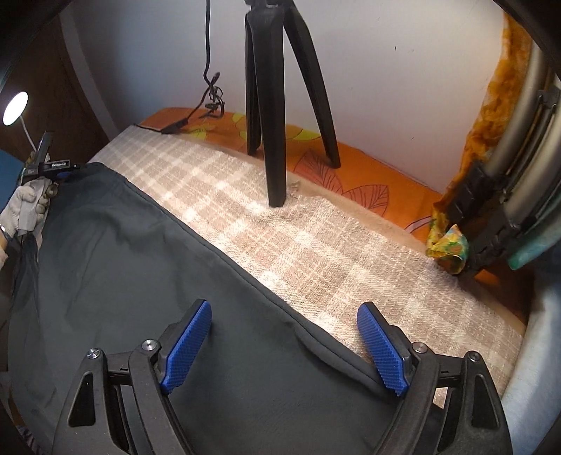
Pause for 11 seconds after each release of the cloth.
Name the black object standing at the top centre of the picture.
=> It is a black stand with splayed legs, like a tripod.
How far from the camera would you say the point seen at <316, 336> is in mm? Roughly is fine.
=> It's 105 mm away.
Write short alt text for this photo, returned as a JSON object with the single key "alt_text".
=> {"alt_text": "Wrist camera view of a dark grey cloth spread over a beige checked fabric, with black tripod legs standing behind it and a gloved hand at the left."}
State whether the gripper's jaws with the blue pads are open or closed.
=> Open, with a gap between them
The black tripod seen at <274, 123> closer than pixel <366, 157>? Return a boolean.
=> true
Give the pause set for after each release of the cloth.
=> 11 seconds
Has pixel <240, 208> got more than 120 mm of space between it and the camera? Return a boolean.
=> true
